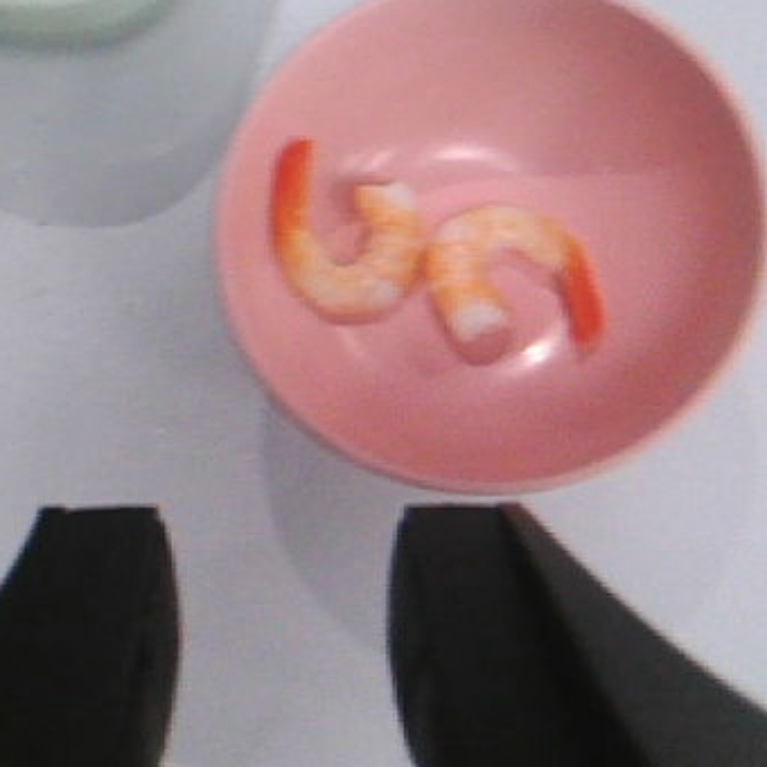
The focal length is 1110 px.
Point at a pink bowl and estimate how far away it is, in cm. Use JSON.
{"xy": [538, 91], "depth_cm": 31.6}
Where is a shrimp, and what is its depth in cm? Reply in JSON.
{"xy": [366, 287], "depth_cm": 31.7}
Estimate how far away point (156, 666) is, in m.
0.097
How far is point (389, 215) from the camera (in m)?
0.319
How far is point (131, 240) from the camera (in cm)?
34.6
